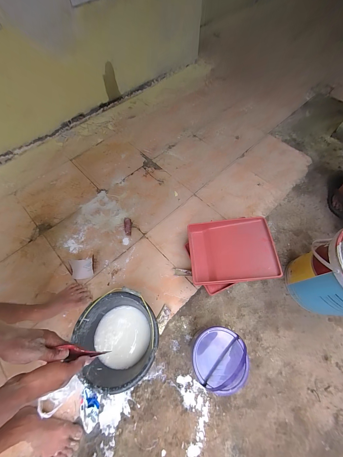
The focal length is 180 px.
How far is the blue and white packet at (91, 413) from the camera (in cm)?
67.3
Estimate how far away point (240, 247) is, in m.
0.79
